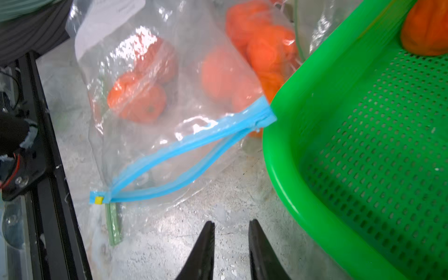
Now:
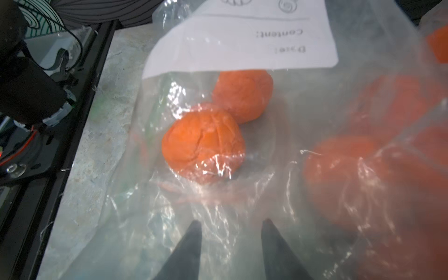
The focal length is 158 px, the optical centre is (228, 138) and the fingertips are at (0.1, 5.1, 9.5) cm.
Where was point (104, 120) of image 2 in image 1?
[68, 126]
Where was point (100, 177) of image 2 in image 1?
[87, 157]
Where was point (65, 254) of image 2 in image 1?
[87, 200]
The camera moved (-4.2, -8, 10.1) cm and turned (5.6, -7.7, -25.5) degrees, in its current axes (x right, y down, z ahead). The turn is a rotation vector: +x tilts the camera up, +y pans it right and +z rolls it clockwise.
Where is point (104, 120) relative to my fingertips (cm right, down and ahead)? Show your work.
In image 1: (68, 126)
Lens distortion: small
Without the rotation = (68, 126) rotated by (-5.6, 7.7, 25.5) degrees = (122, 87)
Disparity in y = 87 - 120 = -33 px
Pixels from centre = 87 - 138 = -51 px
Depth = (focal length * move down - pixels from centre * move ahead) / disparity = (158 * (-8) - (-51) * 10.1) / (-33) = (-1264 - (-515.1)) / (-33) = -748.9 / (-33) = 22.7 cm
Right of the camera ~ -18.0 cm
Down from the camera ~ -2.5 cm
From the fingertips = (right, down, depth) - fingertips = (-18.0, -2.5, 22.7) - (0.1, 5.1, 9.5) = (-18.1, -7.6, 13.2) cm
Would the fingertips close on that exact spot? no
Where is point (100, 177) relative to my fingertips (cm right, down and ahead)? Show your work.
In image 1: (87, 157)
Lens distortion: small
Without the rotation = (87, 157) rotated by (-5.6, 7.7, 25.5) degrees = (123, 117)
Disparity in y = 117 - 177 = -60 px
Pixels from centre = 117 - 138 = -21 px
Depth = (focal length * move down - pixels from centre * move ahead) / disparity = (158 * (-8) - (-21) * 10.1) / (-60) = (-1264 - (-212.1)) / (-60) = -1051.9 / (-60) = 17.5 cm
Right of the camera ~ -14.3 cm
Down from the camera ~ 4.0 cm
From the fingertips = (right, down, depth) - fingertips = (-14.3, 4.0, 17.5) - (0.1, 5.1, 9.5) = (-14.4, -1.1, 8.0) cm
Would the fingertips close on that exact spot? no
